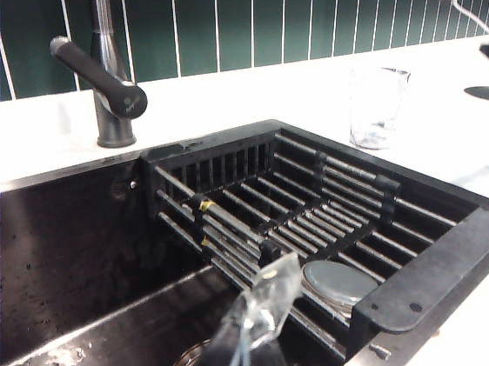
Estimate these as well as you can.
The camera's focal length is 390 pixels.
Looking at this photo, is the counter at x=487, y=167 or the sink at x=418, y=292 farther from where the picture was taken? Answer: Looks like the counter.
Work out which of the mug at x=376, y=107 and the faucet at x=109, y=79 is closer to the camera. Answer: Looks like the faucet.
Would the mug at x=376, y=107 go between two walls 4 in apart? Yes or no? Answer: yes
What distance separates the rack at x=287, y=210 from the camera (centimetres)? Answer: I'd say 52 cm.
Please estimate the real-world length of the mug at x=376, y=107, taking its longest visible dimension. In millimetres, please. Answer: It's about 111 mm long.
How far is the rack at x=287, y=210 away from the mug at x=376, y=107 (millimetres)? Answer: They're about 178 mm apart.
